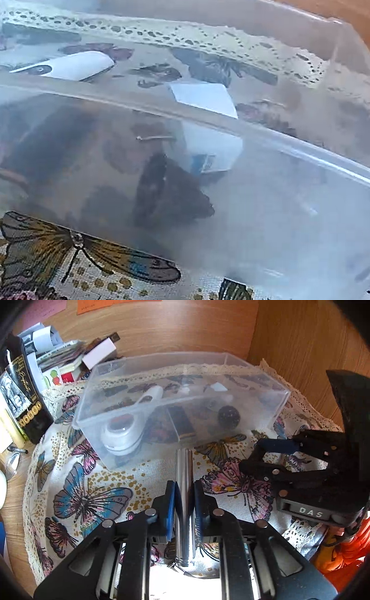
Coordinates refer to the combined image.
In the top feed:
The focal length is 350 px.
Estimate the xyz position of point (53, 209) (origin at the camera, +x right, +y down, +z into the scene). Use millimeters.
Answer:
(-52, 23, 131)

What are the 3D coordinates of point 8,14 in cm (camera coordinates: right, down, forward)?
(-15.0, -13.3, 27.9)

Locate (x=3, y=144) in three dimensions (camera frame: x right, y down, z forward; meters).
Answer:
(-0.062, -0.004, 0.112)

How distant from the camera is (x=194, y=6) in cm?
22.6

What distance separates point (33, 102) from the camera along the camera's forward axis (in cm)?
9.6

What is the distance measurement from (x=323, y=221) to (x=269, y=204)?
0.02m

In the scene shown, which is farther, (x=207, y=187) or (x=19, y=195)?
(x=19, y=195)

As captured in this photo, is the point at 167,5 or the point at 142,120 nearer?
the point at 142,120

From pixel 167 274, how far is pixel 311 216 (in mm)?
61

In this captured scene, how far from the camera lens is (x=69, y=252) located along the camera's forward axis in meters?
0.13

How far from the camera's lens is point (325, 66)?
22.7 centimetres

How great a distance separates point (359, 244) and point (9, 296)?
125 millimetres

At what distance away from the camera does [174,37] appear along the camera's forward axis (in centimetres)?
29.6

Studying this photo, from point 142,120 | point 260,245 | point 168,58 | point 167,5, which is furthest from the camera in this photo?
point 168,58

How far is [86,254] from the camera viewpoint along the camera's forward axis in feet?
0.42

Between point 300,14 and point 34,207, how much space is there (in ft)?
0.62

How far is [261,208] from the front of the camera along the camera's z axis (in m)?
0.10

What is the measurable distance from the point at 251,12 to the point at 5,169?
175 mm

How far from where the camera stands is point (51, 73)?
0.659ft

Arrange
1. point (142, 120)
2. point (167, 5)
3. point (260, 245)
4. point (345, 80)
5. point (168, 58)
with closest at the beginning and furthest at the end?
1. point (142, 120)
2. point (260, 245)
3. point (345, 80)
4. point (167, 5)
5. point (168, 58)

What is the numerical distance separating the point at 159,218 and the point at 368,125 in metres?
0.10

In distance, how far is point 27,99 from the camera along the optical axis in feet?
0.31

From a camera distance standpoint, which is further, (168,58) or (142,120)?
(168,58)
